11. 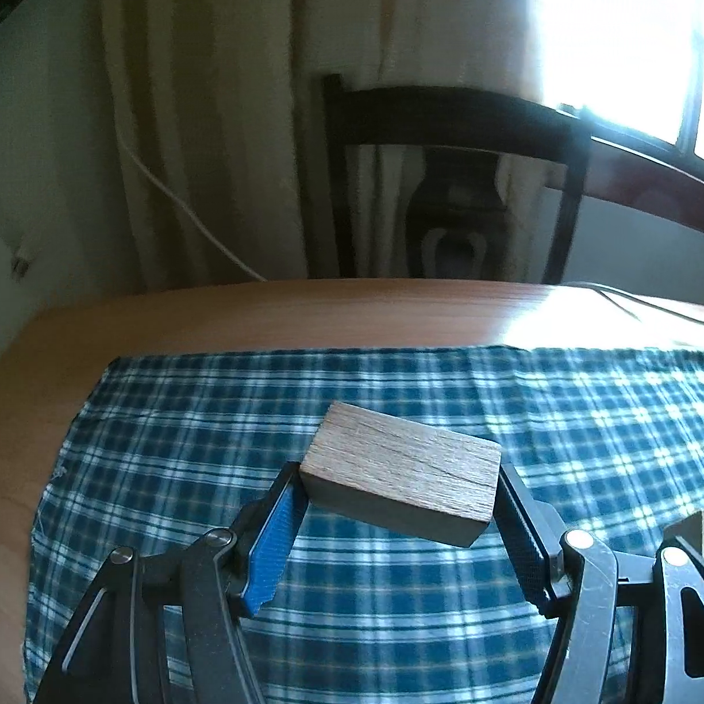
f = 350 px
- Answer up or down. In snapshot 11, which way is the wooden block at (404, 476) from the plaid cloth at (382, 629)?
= up
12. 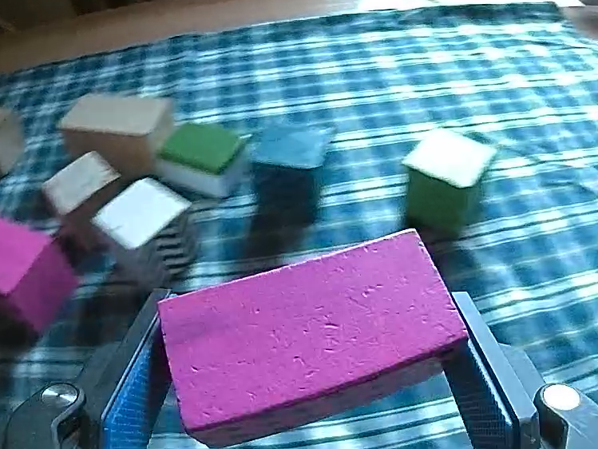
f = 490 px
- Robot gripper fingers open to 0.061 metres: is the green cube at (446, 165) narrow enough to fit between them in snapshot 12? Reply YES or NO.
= YES
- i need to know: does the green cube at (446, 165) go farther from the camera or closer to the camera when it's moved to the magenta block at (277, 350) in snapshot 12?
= closer
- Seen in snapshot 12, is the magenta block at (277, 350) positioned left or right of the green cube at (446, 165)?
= left
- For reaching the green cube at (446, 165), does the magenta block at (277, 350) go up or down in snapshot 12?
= up
